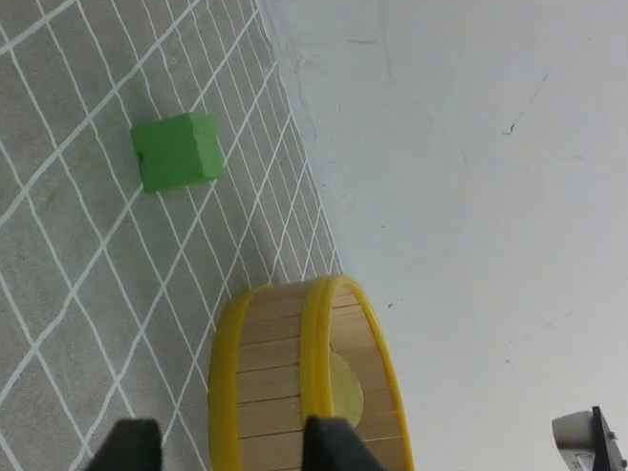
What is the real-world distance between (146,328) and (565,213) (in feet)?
1.725

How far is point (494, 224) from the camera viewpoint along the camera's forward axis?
2.745 ft

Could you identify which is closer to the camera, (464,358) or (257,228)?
(257,228)

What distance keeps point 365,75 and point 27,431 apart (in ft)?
1.864

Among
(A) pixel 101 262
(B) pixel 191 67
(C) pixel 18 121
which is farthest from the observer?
(B) pixel 191 67

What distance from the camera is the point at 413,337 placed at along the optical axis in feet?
2.943

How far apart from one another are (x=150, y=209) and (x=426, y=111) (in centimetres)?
41.5

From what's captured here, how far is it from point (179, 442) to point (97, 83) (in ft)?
0.587

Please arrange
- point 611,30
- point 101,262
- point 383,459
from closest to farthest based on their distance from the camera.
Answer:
1. point 101,262
2. point 383,459
3. point 611,30

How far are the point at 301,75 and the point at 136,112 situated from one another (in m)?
0.359

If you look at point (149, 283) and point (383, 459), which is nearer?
point (149, 283)

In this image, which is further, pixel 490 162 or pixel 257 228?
pixel 490 162

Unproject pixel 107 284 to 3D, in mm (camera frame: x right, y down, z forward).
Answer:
(-90, 21, 369)

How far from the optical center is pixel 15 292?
0.295 meters

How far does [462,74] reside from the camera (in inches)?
30.69

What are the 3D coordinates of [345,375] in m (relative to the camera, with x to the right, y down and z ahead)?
(0.023, 0.103, 0.639)

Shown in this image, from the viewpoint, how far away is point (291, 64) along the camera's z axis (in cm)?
78.8

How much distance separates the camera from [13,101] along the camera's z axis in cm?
32.4

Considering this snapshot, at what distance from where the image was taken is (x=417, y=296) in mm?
880

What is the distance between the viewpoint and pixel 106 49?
431 millimetres

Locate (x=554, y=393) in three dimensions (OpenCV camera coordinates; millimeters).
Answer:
(237, 157, 895)

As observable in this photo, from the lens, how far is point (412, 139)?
2.668 ft

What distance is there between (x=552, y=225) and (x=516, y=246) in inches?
1.42
